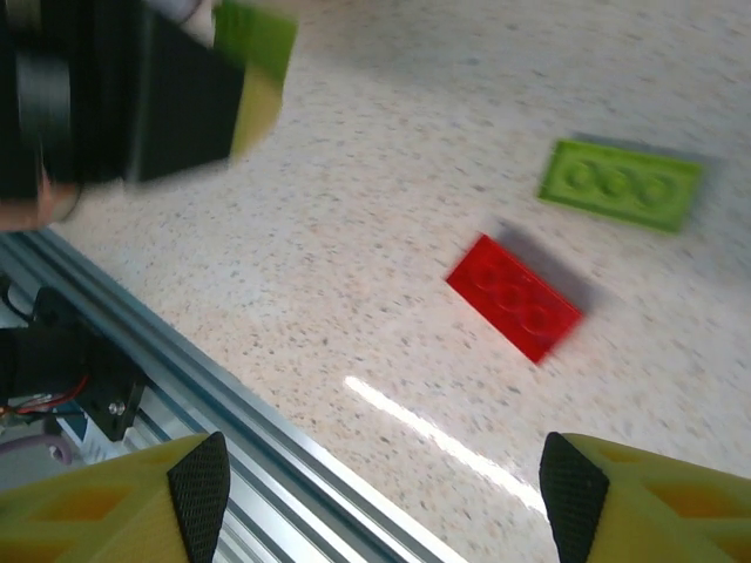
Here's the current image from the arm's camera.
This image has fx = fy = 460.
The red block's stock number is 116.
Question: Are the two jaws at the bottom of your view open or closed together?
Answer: Open, spread apart

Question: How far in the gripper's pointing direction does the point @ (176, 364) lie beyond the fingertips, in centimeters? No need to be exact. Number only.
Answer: 25

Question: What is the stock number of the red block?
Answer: The red block's stock number is 116.

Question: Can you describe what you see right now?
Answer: A red block and a green block lie on a pale speckled surface beside metal rails, with yellow-and-black gripper jaws at the bottom and a blurry dark object at the upper left.

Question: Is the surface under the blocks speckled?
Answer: Yes, it is pale with darker speckles.

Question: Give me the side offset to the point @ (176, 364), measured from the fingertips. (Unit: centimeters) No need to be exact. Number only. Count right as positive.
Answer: -17

